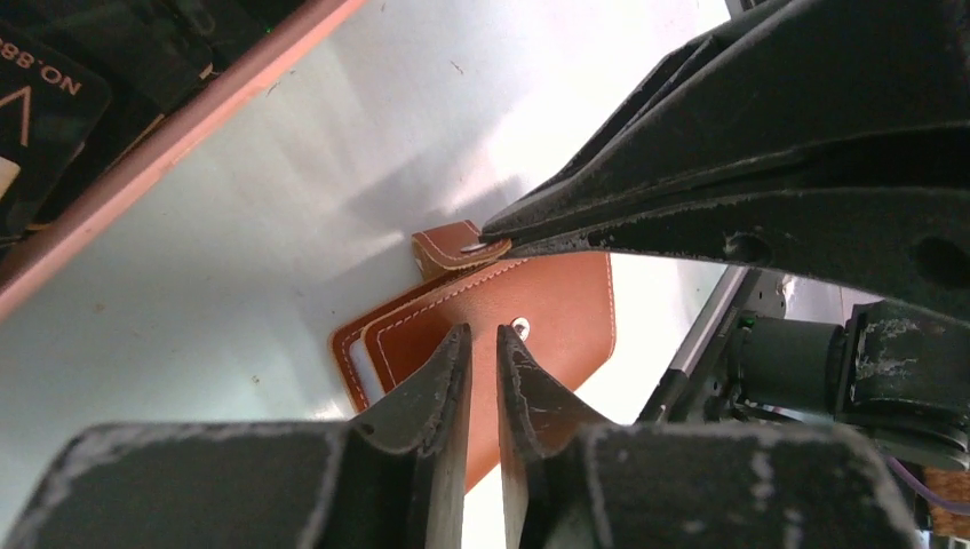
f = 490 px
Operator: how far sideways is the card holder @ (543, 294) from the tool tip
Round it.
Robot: right by 2cm
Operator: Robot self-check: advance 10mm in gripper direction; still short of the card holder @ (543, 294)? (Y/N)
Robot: Y
